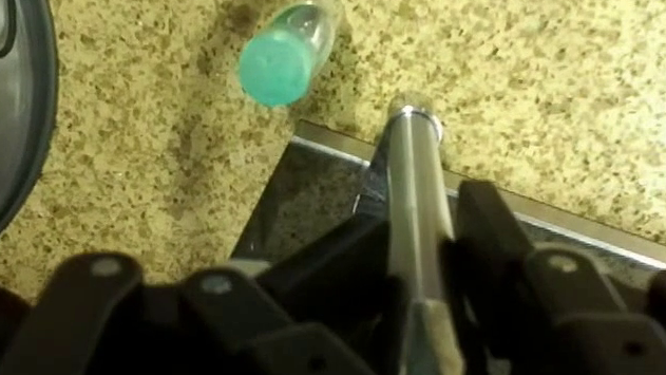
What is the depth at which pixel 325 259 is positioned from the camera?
0.15m

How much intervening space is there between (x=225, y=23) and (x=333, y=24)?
0.305 ft

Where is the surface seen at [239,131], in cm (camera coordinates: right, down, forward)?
(-4.5, -2.7, 36.8)

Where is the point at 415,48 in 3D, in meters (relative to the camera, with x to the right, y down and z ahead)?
(0.036, -0.063, 0.349)

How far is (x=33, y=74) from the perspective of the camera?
352 mm

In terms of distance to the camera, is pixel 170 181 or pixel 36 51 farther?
pixel 170 181

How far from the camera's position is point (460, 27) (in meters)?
0.34

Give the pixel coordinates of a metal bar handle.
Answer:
(417, 182)

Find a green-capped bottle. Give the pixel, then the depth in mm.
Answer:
[276,67], 242 mm

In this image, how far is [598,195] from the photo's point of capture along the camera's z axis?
14.31 inches

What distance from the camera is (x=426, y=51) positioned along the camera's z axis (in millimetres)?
349

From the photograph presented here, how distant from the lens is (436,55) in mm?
349

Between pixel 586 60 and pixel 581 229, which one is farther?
pixel 586 60

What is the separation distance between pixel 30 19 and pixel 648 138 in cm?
28.5

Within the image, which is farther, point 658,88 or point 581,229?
point 658,88

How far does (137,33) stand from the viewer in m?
0.36

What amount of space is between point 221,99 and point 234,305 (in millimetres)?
257

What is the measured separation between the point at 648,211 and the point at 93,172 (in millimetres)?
264

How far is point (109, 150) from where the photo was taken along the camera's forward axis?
0.38m
